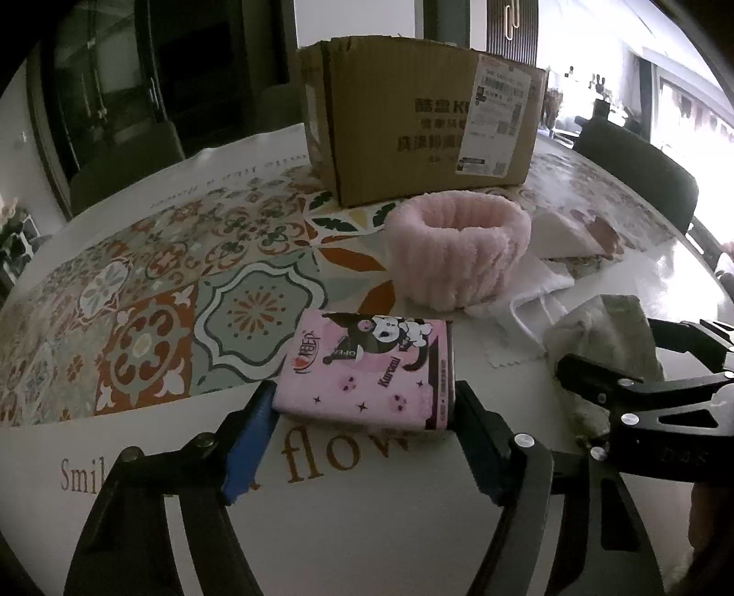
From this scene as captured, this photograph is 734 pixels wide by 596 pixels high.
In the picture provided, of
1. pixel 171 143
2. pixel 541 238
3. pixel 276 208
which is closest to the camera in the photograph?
pixel 541 238

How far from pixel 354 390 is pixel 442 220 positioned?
0.348 ft

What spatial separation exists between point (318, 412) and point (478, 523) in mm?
84

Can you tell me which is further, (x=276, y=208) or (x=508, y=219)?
(x=276, y=208)

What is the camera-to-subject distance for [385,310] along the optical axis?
0.16m

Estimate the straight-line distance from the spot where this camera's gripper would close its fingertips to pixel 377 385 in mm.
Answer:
28

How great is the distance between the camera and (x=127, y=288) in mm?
193

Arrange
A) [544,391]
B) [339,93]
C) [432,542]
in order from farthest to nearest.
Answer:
[339,93] > [544,391] > [432,542]

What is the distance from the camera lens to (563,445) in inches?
4.03

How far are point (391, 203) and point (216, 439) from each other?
0.762 feet

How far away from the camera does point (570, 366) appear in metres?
0.11

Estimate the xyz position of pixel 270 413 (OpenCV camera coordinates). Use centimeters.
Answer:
(-3.7, 4.0, 10.2)

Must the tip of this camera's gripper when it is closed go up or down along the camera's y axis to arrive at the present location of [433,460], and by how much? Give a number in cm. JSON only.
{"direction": "down", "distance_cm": 2.9}

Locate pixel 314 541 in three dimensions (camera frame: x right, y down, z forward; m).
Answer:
(-0.020, 0.094, 0.086)

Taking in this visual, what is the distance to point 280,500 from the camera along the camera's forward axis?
0.319 feet

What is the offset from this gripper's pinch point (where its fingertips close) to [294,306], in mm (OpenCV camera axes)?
(-42, -38, 38)

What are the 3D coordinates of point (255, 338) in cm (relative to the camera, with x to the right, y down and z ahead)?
(-6.2, 1.5, 15.4)

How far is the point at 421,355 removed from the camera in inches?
4.39

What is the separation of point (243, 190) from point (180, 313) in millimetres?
191

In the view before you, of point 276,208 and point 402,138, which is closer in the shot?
point 402,138

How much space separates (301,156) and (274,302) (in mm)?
287

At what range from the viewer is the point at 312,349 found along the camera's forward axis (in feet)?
0.38

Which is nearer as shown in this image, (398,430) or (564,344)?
(398,430)

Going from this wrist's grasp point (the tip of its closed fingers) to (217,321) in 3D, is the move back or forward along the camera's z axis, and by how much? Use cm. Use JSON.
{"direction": "forward", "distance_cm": 3.3}

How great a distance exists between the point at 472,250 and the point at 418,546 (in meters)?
0.13

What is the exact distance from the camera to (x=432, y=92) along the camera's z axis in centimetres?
17.1

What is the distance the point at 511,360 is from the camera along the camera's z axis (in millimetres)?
137
